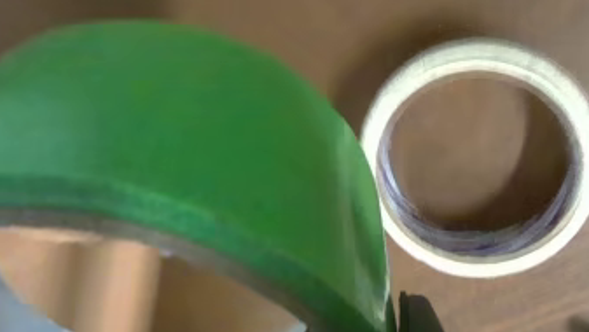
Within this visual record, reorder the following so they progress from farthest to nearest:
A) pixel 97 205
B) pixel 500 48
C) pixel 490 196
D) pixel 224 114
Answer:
pixel 490 196, pixel 500 48, pixel 224 114, pixel 97 205

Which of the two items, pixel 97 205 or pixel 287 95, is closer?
pixel 97 205

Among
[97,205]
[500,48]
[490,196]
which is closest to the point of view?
[97,205]

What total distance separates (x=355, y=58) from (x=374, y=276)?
0.554ft

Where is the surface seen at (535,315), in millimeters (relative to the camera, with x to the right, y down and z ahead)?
(111, 69, 254)

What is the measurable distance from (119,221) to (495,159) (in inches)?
7.89

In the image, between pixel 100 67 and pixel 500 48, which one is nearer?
pixel 100 67

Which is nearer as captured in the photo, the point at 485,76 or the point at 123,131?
the point at 123,131

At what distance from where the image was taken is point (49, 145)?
0.076 meters

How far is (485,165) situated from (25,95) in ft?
0.647

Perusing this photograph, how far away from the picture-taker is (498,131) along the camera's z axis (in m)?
0.235

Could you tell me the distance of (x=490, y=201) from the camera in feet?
0.804

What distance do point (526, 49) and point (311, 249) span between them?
0.568 feet

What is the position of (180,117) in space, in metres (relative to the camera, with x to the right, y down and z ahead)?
(-0.016, -0.007, 0.086)

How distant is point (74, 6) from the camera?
0.279 meters

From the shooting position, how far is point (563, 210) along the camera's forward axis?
21.8 cm

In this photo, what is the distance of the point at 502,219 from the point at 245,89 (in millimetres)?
181

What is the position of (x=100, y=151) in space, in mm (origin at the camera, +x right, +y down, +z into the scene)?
(-24, -2, 76)

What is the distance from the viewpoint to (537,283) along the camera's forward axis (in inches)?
9.83

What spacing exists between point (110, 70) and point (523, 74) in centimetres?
16.7

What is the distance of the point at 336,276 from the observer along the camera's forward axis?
0.254 ft

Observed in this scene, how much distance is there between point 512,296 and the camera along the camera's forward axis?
0.255 m

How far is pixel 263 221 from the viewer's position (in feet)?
0.246
